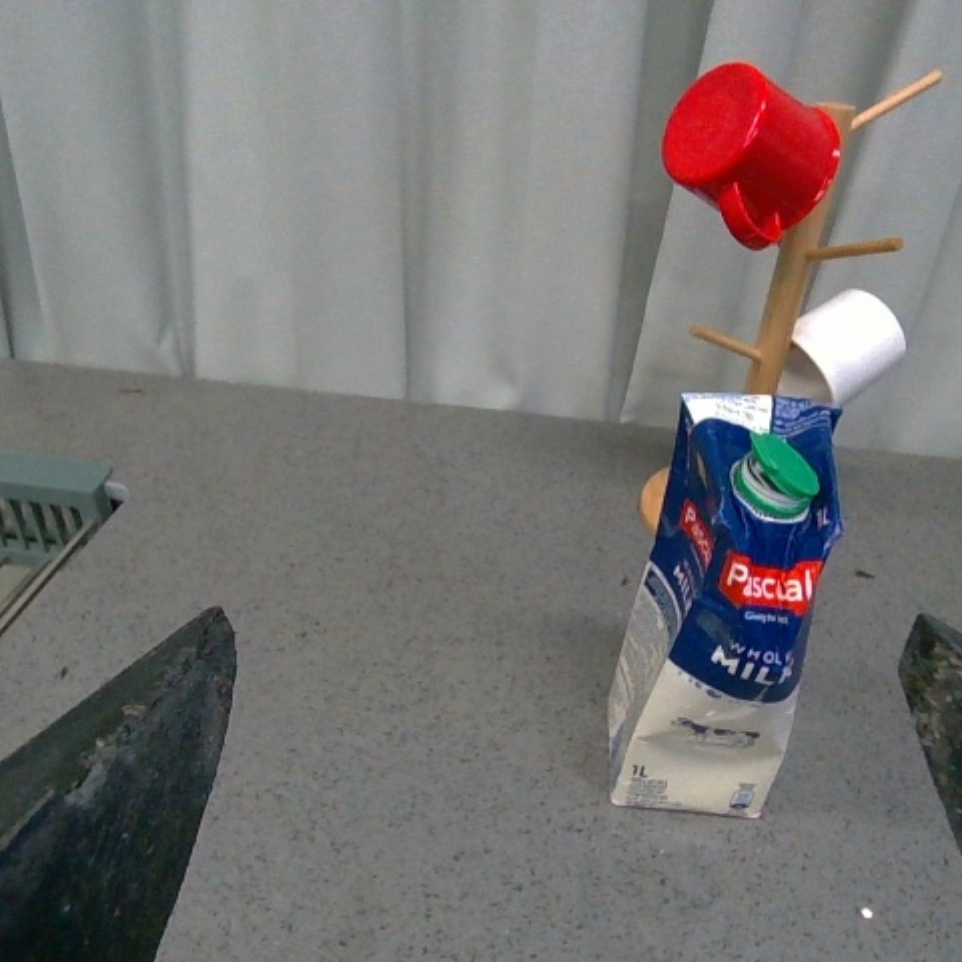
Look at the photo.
[request] Whether the red mug is to the gripper's right.
[reply] yes
[request] What is the forward (approach-axis) distance from the jaw tips to the red mug? (in mm) Tell me briefly.
[reply] About 354 mm along the axis.
[request] Using the camera on the wrist, should the hand be nudged up or down to point right at the red mug? Answer in a sentence.
[reply] Move up in the image.
